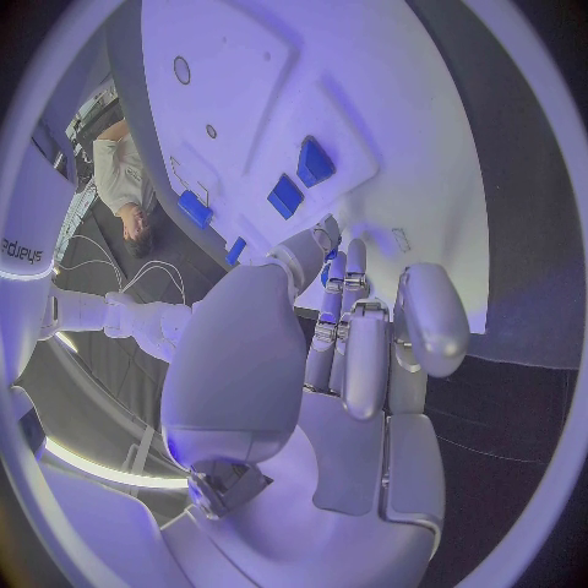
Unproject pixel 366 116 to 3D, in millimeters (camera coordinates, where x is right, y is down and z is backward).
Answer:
(34, -70, -60)

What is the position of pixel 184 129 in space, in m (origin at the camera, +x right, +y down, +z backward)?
(-0.121, -0.143, -0.120)

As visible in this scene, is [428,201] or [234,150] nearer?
[428,201]

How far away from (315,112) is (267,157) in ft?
0.180

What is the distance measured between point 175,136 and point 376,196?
0.753 feet

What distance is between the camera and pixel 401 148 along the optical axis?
2.43 inches

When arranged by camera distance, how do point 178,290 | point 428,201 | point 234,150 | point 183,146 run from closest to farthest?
point 428,201, point 234,150, point 183,146, point 178,290

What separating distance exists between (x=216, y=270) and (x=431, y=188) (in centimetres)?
127.6

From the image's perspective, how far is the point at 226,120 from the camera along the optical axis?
95mm

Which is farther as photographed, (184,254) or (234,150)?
(184,254)

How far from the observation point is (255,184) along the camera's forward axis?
146 mm

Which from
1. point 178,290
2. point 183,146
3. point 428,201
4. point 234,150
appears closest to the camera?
point 428,201

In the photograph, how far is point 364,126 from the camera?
64 mm

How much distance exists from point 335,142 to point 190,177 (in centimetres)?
19.2

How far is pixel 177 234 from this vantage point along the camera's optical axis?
1.116m

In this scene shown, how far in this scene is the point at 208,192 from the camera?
0.176 meters

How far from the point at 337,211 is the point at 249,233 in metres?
0.143

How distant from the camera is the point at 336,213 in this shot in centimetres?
12.3

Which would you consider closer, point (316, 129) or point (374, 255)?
point (316, 129)

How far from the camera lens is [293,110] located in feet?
0.238

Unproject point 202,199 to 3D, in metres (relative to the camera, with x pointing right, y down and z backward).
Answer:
(-0.134, -0.110, -0.199)

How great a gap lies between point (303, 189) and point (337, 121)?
0.052m

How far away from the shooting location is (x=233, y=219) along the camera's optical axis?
9.37 inches
